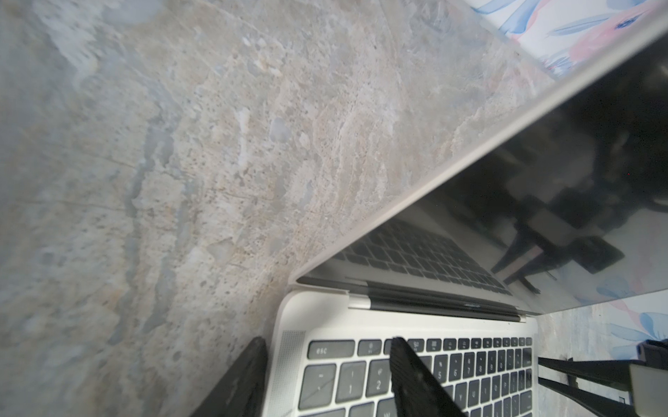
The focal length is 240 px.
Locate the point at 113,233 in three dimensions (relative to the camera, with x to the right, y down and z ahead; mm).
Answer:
(-71, 8, 74)

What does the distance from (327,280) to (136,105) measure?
0.298 feet

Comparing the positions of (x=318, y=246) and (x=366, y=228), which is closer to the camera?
(x=366, y=228)

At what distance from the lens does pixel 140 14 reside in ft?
0.276

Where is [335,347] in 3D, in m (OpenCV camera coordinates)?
(0.000, 0.059, 0.106)

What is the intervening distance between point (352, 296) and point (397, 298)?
0.031 meters

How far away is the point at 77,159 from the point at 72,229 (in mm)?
20

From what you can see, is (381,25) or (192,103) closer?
(192,103)

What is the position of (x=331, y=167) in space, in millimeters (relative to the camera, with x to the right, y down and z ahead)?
(-1, -20, 123)

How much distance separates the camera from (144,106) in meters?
0.081

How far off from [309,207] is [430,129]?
121 millimetres

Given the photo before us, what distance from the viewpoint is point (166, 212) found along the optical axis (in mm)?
82

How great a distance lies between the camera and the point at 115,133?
76 mm

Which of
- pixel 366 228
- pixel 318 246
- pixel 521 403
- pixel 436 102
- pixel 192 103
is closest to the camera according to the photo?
pixel 366 228

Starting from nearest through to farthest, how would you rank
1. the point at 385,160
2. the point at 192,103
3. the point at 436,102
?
1. the point at 192,103
2. the point at 385,160
3. the point at 436,102

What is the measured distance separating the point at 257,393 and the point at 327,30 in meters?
0.161

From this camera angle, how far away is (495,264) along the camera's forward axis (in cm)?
9.9

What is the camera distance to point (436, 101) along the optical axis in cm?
18.9

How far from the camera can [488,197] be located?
2.29 inches

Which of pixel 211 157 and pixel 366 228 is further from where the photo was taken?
pixel 211 157

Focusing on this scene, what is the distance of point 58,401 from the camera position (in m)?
0.065

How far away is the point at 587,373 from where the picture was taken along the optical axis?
0.235 metres

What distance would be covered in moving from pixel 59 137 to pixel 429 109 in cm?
19.8
